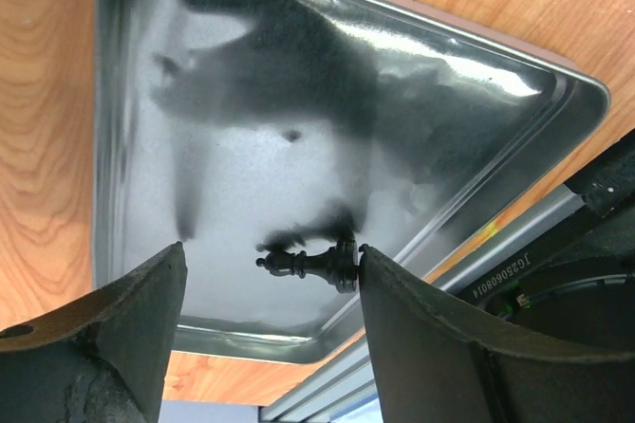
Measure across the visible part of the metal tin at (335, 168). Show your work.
Physical span: about 13.0 cm
Endpoints: (95, 162), (543, 174)
Span in the image = sqrt((543 - 95)^2 + (174 - 162)^2) = 448 px
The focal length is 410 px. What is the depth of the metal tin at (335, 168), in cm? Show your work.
Depth = focal length * physical span / span in the image = 410 * 13.0 / 448 = 11.9 cm
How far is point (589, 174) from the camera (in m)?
0.135
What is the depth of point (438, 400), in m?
0.077
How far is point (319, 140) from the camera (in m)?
0.118
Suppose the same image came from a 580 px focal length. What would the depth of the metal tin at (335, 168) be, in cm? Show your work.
Depth = focal length * physical span / span in the image = 580 * 13.0 / 448 = 16.8 cm
